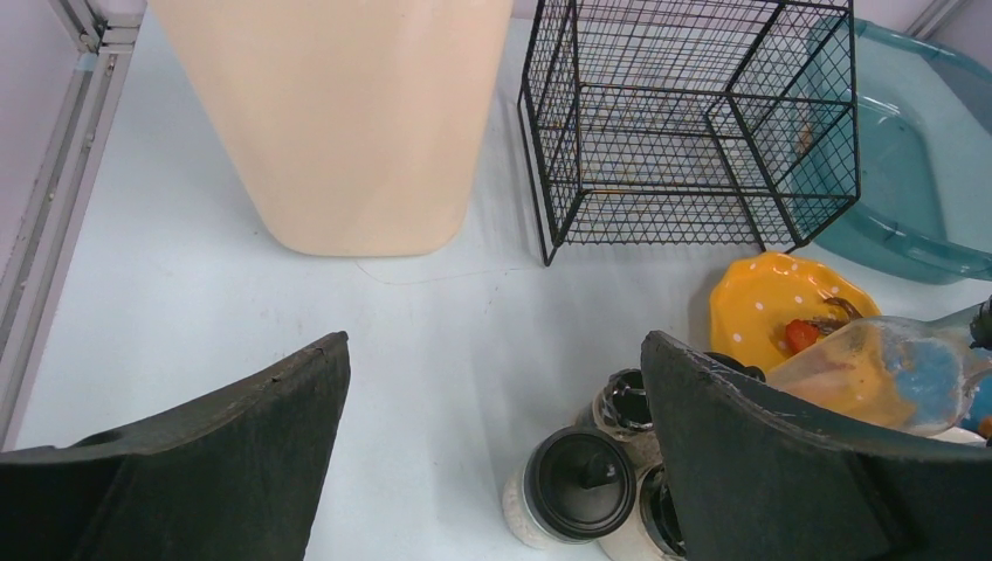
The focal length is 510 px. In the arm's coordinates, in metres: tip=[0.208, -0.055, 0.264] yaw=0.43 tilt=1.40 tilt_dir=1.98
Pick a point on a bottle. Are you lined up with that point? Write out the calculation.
Bottle: at (894, 373)
Going straight down, the gripper lands at: (450, 484)
Error right in the picture ≈ 0.209 m
Error up in the picture ≈ 0.026 m
Picture right, in the arm's axes = (cos(yaw), sin(yaw)) = (cos(0.43), sin(0.43)) = (0.909, 0.417)
Picture up, in the arm's axes = (-sin(yaw), cos(yaw)) = (-0.417, 0.909)
Move = error right * picture right + error up * picture up = 0.209 * (0.909, 0.417) + 0.026 * (-0.417, 0.909) = (0.179, 0.111) m
Target = tip + move = (0.208, -0.055) + (0.179, 0.111) = (0.387, 0.056) m
Distance to move = sqrt(0.179^2 + 0.111^2) = 0.211 m
Lined up (within 0.02 m)? 0.211 >= 0.02, so no
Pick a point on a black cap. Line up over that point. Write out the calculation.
Black cap: at (580, 479)
Going straight down, the gripper lands at: (450, 484)
Error right in the picture ≈ 0.068 m
Error up in the picture ≈ -0.013 m
Picture right, in the arm's axes = (cos(yaw), sin(yaw)) = (cos(0.43), sin(0.43)) = (0.909, 0.417)
Picture up, in the arm's axes = (-sin(yaw), cos(yaw)) = (-0.417, 0.909)
Move = error right * picture right + error up * picture up = 0.068 * (0.909, 0.417) + (-0.013) * (-0.417, 0.909) = (0.067, 0.017) m
Target = tip + move = (0.208, -0.055) + (0.067, 0.017) = (0.275, -0.038) m
Distance to move = sqrt(0.067^2 + 0.017^2) = 0.069 m
Lined up before moving (within 0.02 m)? 0.069 >= 0.02, so no
